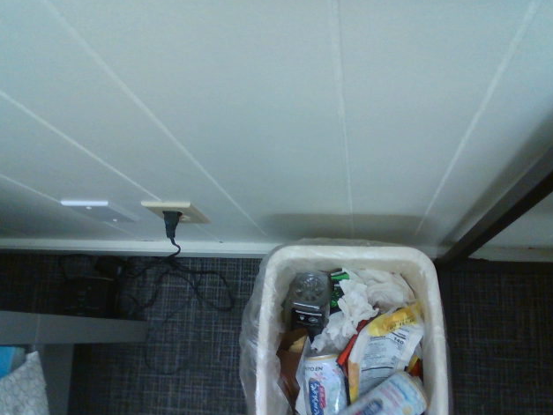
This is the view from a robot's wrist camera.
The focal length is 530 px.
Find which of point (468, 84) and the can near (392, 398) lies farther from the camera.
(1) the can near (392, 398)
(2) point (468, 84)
1

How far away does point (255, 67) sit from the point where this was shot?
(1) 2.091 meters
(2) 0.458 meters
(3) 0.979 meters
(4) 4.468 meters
2

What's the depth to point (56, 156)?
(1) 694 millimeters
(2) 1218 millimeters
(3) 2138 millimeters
1

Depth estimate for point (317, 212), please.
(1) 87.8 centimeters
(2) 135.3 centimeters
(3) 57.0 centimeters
1

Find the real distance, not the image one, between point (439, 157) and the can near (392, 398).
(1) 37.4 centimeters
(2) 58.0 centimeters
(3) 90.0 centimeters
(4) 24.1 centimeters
1

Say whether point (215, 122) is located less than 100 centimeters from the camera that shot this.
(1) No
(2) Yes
2

